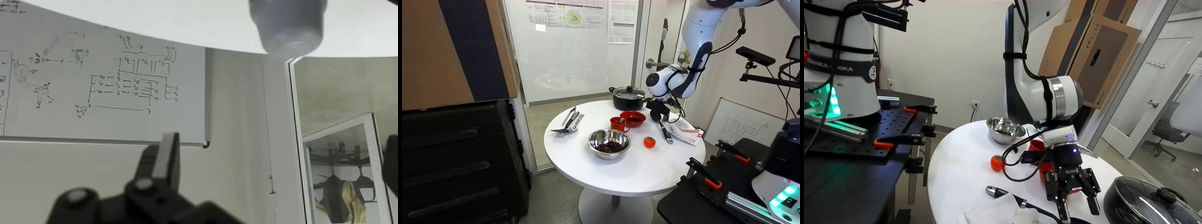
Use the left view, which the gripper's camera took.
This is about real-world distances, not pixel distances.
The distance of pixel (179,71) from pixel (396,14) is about 1.27 metres.
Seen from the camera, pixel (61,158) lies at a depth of 1.32 metres.
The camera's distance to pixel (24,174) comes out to 1.27 metres.
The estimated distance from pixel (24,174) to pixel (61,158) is 0.12 metres.
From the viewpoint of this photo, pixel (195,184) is 1.44 metres away.
